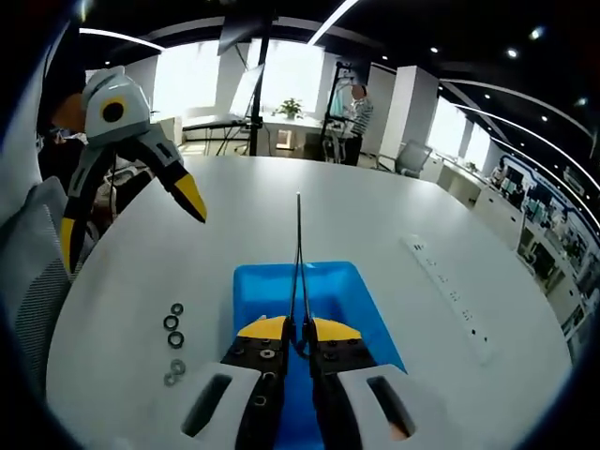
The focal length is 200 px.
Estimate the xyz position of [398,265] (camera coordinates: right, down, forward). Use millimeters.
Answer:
(158, 59, 290)

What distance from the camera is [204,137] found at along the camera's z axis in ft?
12.225

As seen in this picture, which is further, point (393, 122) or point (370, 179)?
point (393, 122)

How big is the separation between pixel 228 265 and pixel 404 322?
0.235 m

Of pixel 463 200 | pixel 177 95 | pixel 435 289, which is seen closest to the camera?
pixel 435 289

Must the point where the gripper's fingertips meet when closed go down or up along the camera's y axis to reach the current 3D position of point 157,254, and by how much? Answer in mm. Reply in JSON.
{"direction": "up", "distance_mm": 26}

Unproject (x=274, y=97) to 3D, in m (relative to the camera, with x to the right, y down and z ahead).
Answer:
(-0.544, -2.660, 3.348)

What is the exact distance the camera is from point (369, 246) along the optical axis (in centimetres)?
32.2

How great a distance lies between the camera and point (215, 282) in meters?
0.215

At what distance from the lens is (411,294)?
0.791 ft

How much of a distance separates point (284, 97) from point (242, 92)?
3.362m

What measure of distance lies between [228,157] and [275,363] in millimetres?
675

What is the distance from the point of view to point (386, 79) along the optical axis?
10.460ft

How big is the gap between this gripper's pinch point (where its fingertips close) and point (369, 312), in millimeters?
71

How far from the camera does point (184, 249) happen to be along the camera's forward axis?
0.247 metres

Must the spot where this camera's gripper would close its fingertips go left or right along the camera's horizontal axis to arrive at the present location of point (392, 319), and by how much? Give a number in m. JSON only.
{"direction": "right", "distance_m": 0.107}

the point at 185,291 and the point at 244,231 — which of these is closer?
the point at 185,291

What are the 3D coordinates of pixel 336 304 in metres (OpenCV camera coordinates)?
(0.040, 0.085, 0.212)

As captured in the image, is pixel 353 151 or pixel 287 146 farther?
pixel 287 146

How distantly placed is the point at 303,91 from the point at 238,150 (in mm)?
1804

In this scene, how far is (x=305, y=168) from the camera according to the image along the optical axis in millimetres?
613

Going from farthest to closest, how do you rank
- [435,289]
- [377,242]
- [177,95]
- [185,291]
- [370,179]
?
[177,95]
[370,179]
[377,242]
[435,289]
[185,291]

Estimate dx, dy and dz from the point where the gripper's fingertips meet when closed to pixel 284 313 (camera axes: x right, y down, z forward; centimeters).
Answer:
(-2.2, 2.7, 7.1)

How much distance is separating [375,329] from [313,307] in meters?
0.078

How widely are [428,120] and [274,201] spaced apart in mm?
4523

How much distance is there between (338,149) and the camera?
2138mm

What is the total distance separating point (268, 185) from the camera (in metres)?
0.459
